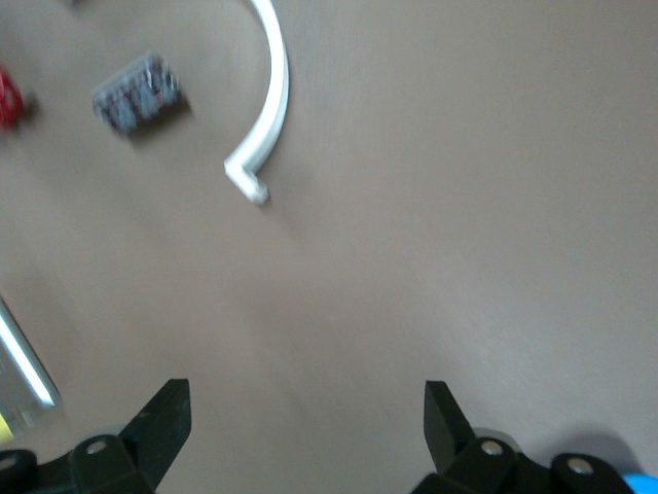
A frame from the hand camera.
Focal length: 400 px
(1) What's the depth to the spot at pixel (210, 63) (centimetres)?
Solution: About 25.6 centimetres
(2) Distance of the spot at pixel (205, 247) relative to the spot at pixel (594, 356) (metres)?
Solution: About 0.285 metres
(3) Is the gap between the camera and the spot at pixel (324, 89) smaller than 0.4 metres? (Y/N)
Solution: Y
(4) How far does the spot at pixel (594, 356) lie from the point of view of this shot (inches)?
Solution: About 11.1 inches
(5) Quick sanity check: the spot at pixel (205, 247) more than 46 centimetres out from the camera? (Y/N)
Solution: N
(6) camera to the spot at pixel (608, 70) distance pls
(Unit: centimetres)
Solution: About 25.4 centimetres
